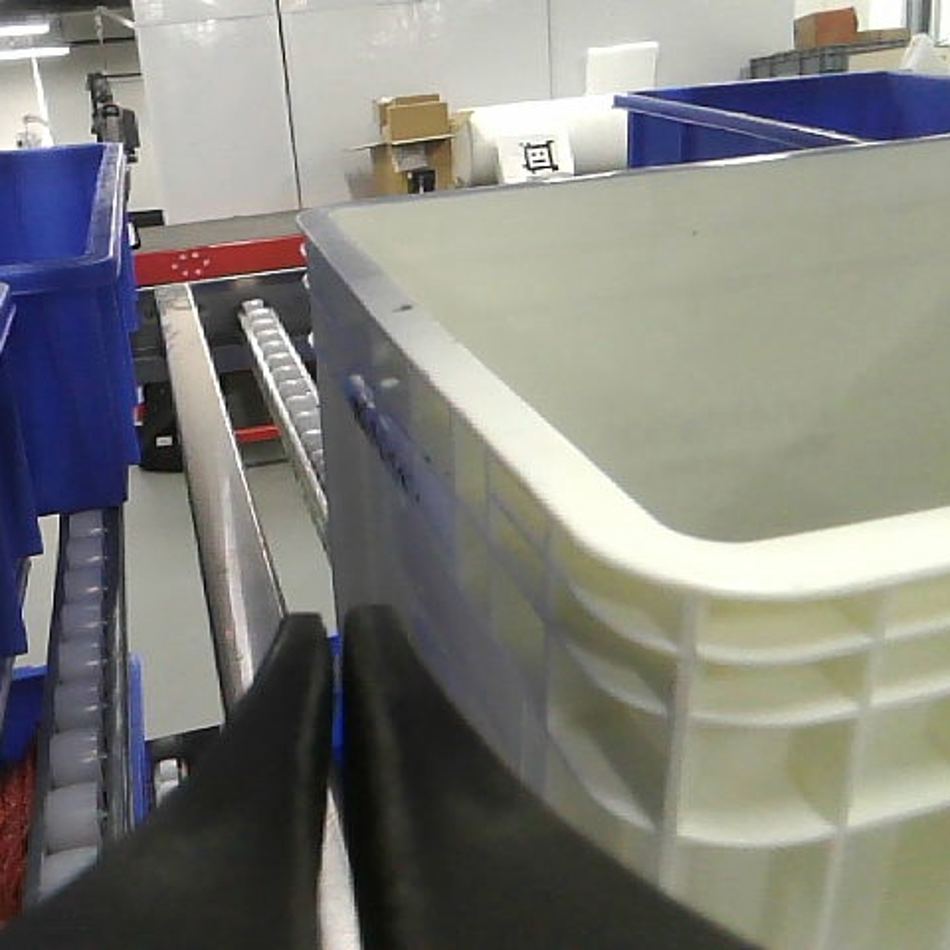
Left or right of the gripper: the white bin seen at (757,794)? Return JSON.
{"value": "right"}
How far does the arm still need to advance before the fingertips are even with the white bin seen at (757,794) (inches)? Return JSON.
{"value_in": 0.8}
